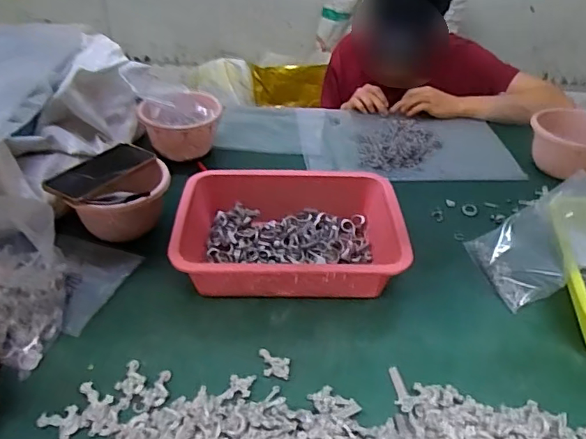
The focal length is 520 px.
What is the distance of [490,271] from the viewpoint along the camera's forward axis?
0.726 m

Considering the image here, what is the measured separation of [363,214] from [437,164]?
0.242m

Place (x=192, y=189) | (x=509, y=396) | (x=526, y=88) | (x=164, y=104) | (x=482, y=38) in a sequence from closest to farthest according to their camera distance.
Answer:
(x=509, y=396) < (x=192, y=189) < (x=164, y=104) < (x=526, y=88) < (x=482, y=38)

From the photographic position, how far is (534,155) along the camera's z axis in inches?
38.49

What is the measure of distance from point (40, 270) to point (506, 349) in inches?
22.25

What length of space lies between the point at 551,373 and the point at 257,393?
335 millimetres

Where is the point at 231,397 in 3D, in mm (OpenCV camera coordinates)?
(-66, 192, 560)

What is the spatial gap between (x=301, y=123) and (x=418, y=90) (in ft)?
0.915

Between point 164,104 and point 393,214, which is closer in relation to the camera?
point 393,214

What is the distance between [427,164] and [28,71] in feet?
2.345

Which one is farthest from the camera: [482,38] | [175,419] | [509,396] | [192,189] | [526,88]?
[482,38]

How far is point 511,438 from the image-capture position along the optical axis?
1.550 feet

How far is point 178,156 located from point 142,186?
0.178 meters

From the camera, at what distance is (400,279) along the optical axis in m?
0.719

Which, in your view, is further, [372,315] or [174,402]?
[372,315]

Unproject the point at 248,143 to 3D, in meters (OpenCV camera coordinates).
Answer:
(-0.086, -0.148, 1.006)

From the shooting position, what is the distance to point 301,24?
1.952m

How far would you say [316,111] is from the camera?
3.708ft

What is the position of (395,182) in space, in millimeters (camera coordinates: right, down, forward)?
(182, -66, 920)

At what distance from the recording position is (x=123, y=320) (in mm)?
643

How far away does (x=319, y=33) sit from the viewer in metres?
1.736

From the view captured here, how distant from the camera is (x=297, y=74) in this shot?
1.596 metres

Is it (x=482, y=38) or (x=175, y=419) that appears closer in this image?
(x=175, y=419)
